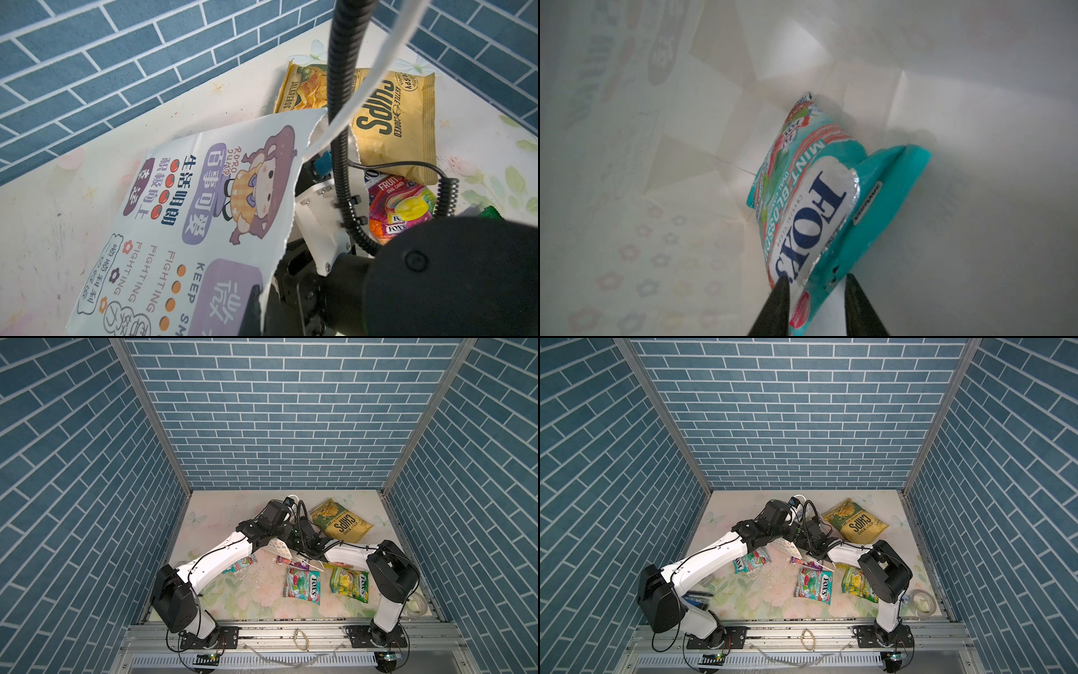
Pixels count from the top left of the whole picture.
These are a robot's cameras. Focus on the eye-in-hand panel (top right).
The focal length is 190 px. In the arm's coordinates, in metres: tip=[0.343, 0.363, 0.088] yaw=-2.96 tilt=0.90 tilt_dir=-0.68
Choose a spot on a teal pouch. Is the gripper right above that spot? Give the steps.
Teal pouch: pixel (819, 209)
Going straight down, the gripper lands at: (813, 283)
Offset right in the picture ≈ 0.005 m
Offset up in the picture ≈ 0.035 m
Picture right, in the arm's axes = (cos(yaw), sin(yaw)) = (cos(-2.96), sin(-2.96)) = (-0.984, -0.181)
Picture up, in the arm's axes = (-sin(yaw), cos(yaw)) = (0.181, -0.984)
Move = offset right × picture right + offset up × picture up = 0.005 × (-0.984, -0.181) + 0.035 × (0.181, -0.984) = (0.001, -0.035) m
New position = tip + move = (0.343, 0.363) + (0.001, -0.035) = (0.344, 0.328) m
Distance to move = √(0.001² + (-0.035)²) = 0.035 m
Lined up (within 0.02 m)? 0.035 ≥ 0.02, so no
